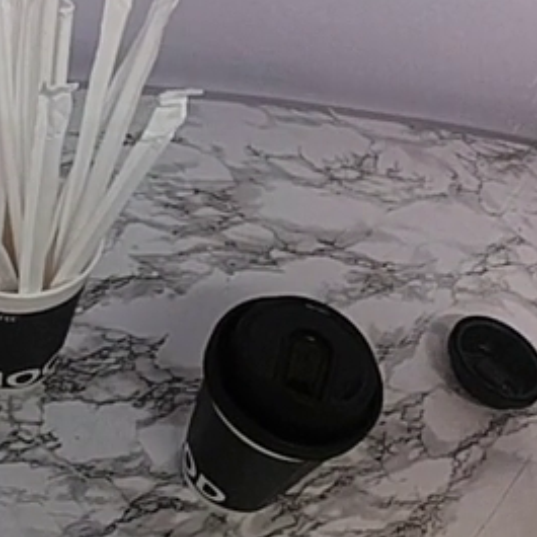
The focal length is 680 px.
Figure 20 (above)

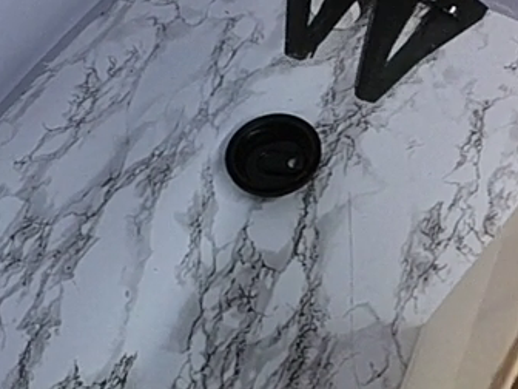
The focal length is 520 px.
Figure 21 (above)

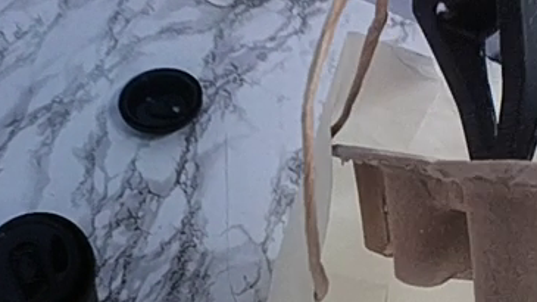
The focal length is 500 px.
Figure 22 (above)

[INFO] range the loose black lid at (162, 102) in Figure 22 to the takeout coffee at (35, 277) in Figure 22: 28.2 centimeters
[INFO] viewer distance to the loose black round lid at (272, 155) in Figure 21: 49.6 centimeters
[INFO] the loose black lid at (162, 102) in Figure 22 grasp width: 8.9 centimeters
